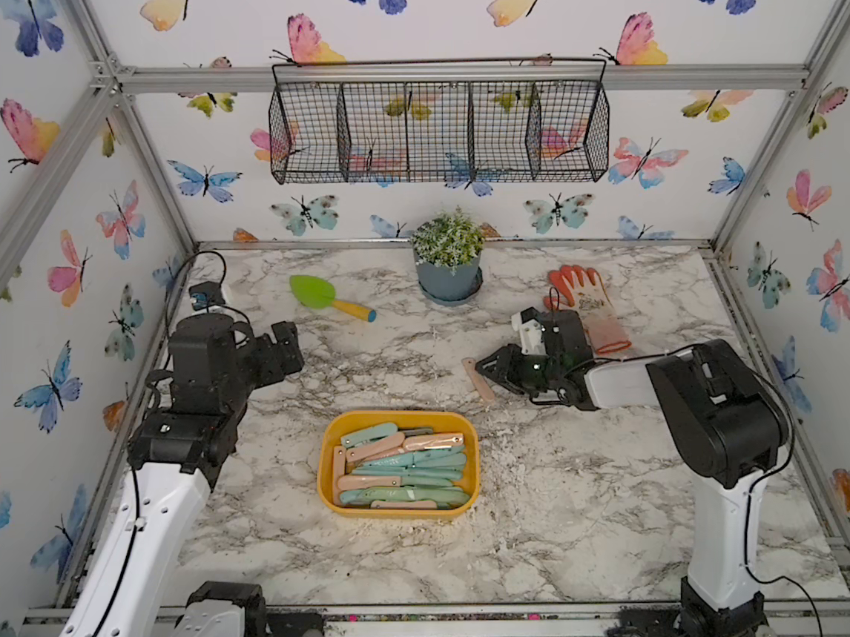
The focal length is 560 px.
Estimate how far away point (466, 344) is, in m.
1.07
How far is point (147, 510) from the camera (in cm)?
47.4
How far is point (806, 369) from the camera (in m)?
1.02
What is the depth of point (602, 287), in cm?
113.5
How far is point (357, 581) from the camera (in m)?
0.81
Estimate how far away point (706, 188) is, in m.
1.17
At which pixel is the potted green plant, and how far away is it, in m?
(448, 246), 1.010 m
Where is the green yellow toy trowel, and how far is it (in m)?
(316, 291), 1.161 m
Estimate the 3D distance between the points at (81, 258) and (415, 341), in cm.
58.8
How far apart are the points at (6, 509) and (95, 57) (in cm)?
69.4
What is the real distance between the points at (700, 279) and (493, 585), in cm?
75.8
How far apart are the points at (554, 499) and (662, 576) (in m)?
0.18
